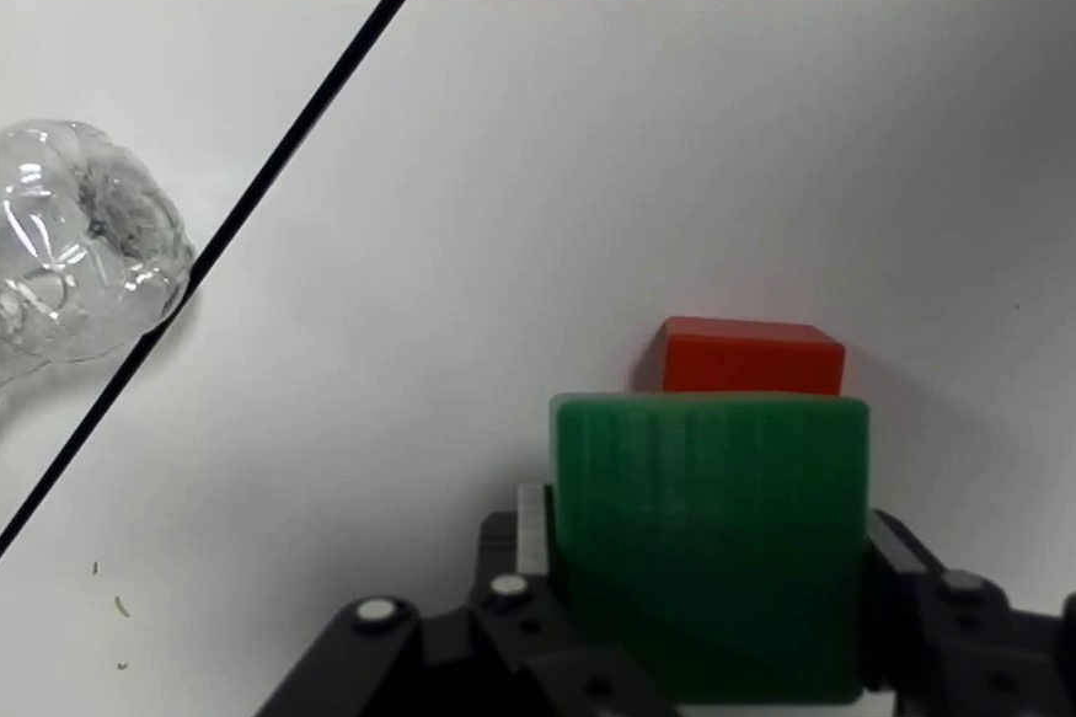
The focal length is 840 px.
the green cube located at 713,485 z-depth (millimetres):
139
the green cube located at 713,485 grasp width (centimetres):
5.1
